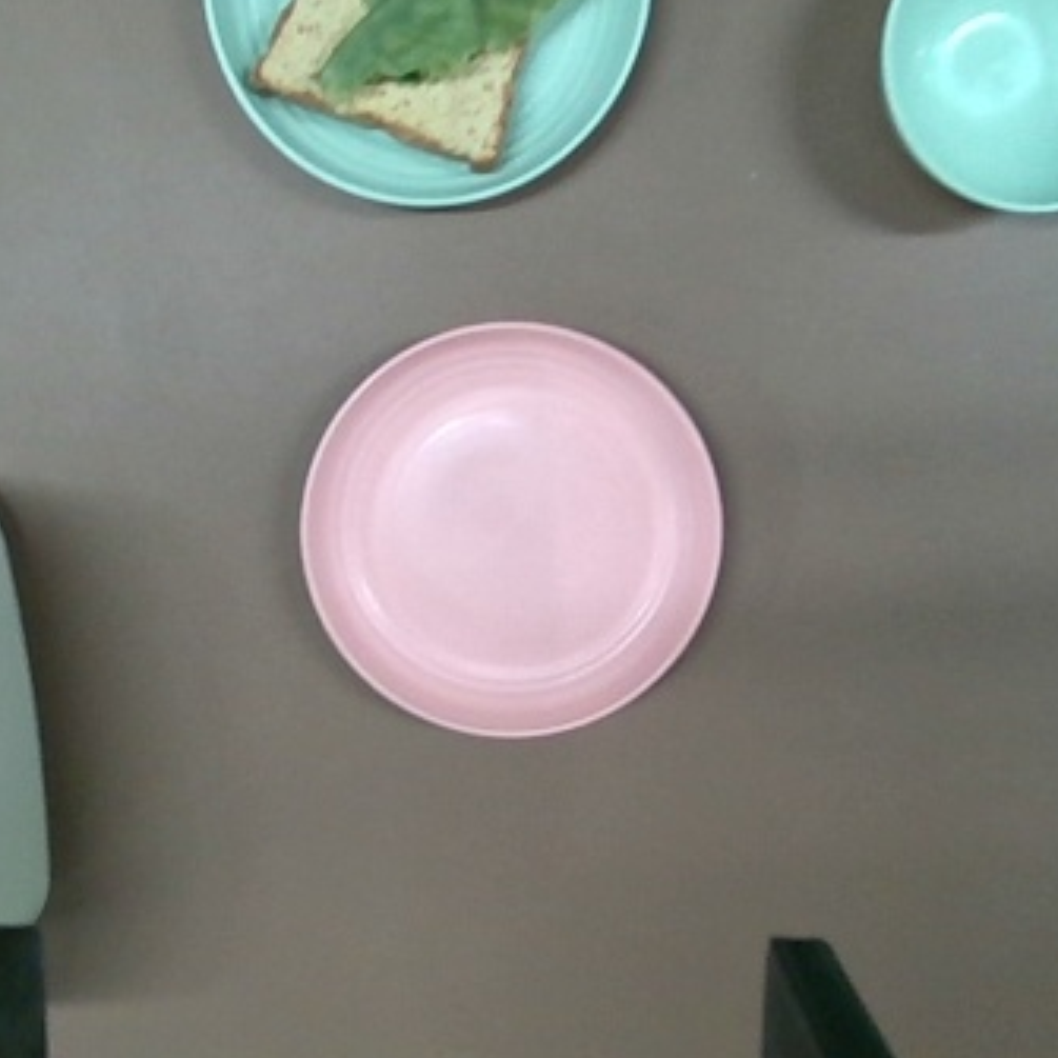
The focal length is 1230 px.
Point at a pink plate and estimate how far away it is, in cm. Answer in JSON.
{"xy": [513, 535], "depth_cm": 60.3}
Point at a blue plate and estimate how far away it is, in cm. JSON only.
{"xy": [589, 39], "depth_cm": 55.7}
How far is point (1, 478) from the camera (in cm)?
60.6
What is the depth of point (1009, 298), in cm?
57.8
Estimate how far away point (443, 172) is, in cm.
56.8
